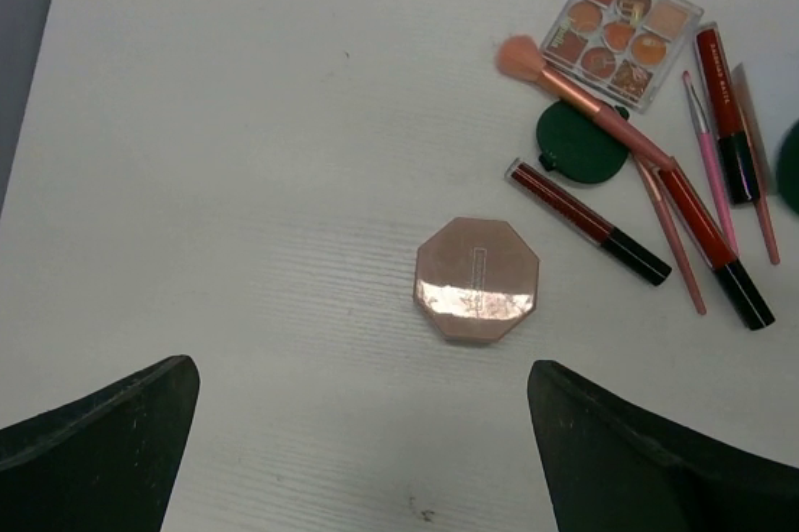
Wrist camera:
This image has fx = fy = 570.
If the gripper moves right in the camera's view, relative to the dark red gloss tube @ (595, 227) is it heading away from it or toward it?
toward it
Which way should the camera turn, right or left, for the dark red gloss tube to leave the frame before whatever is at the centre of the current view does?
left
